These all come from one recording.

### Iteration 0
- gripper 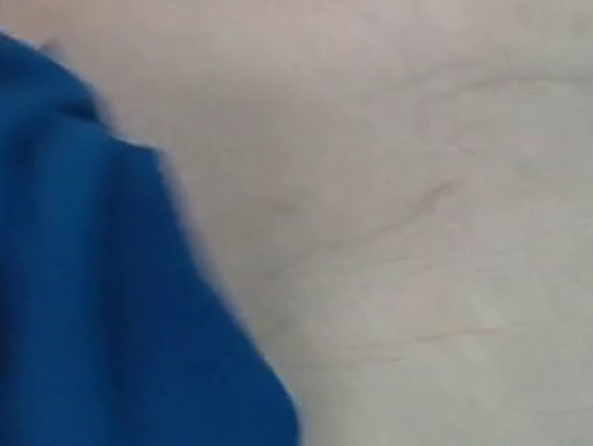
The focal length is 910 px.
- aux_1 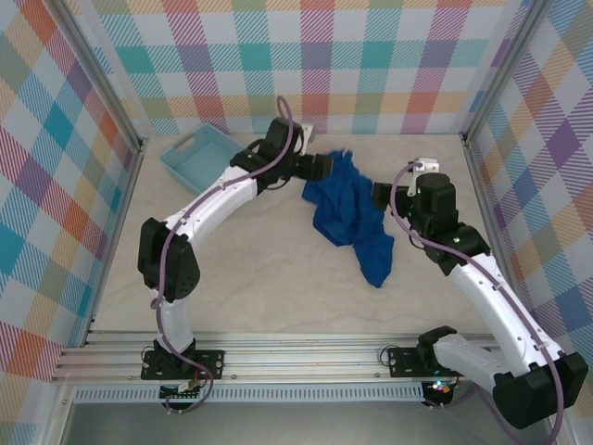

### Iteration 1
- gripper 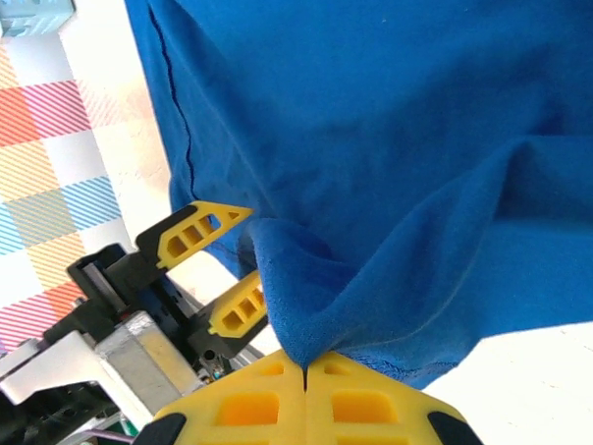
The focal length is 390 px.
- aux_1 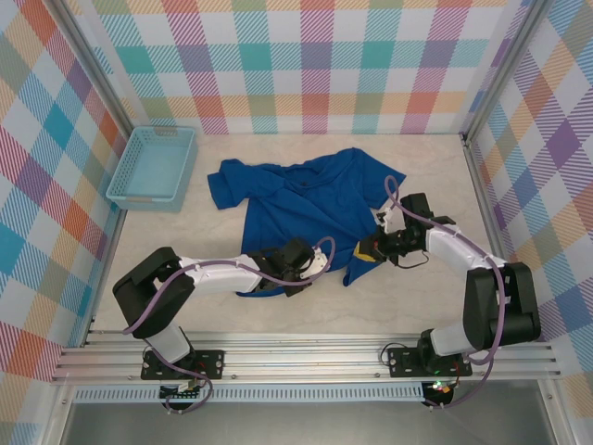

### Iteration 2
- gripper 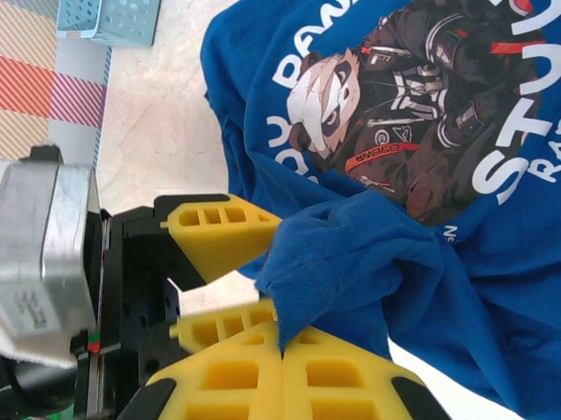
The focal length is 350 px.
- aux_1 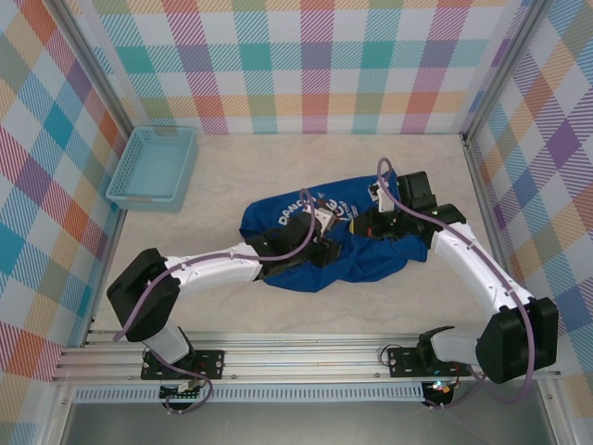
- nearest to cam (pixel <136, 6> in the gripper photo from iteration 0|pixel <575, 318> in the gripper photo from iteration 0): Pixel <575, 318> in the gripper photo from iteration 0.
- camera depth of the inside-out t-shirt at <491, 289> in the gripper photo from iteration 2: 8.0 in.
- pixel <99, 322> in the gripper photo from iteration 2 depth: 5.4 in.
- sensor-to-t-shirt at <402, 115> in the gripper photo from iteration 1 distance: 5.9 in.
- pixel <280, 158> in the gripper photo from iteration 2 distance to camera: 12.1 in.
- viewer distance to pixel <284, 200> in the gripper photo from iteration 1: 8.9 in.
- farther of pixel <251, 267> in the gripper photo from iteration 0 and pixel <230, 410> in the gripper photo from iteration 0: Pixel <251, 267> in the gripper photo from iteration 0.
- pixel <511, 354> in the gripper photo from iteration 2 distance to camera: 7.7 in.
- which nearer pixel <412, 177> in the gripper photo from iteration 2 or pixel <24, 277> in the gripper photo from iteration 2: Pixel <24, 277> in the gripper photo from iteration 2.
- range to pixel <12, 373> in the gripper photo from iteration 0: 10.6 in.
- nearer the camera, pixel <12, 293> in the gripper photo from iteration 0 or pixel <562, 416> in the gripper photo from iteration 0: Pixel <12, 293> in the gripper photo from iteration 0.
